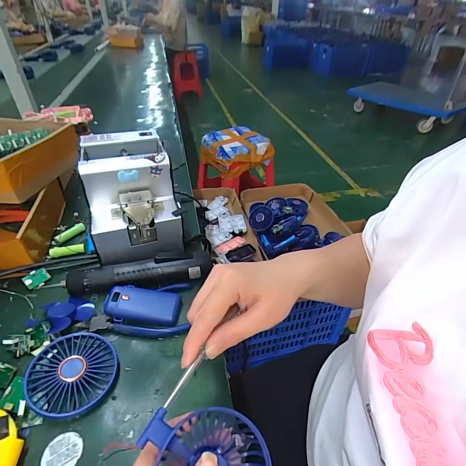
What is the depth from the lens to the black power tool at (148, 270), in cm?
41.6
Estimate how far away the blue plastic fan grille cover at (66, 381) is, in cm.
31.5
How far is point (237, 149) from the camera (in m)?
1.466
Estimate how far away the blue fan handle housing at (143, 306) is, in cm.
38.2
